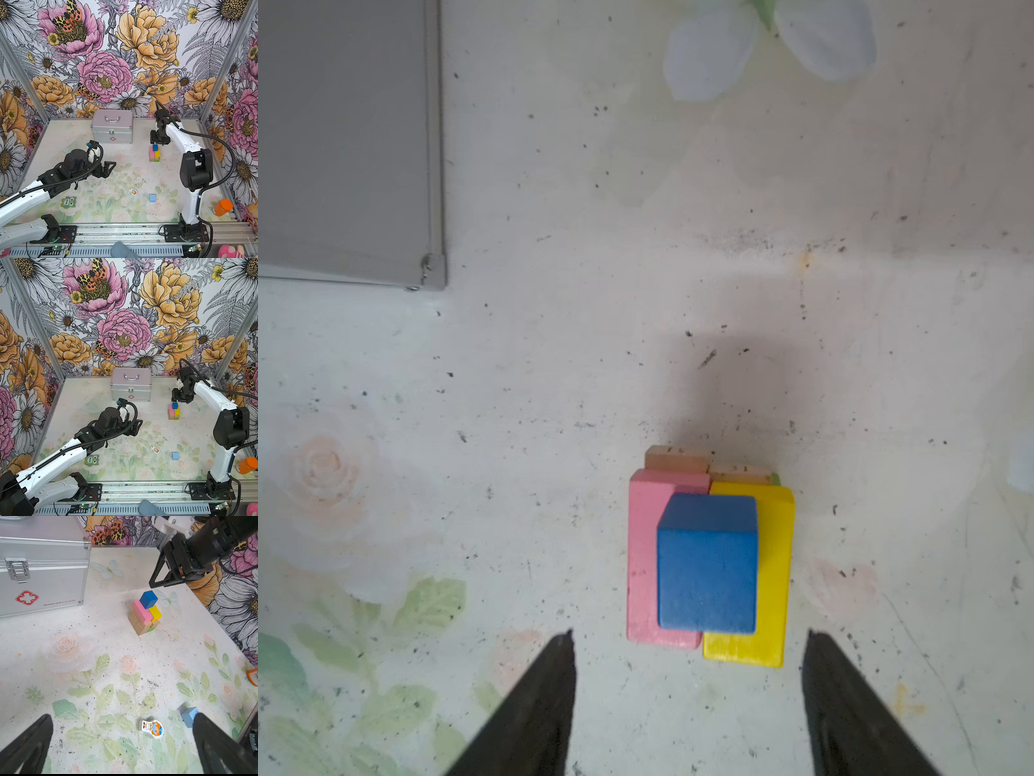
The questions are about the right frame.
How far ahead of your fingertips is the dark blue cube @ (707, 577), counting only the way the gripper faces?

2.9 cm

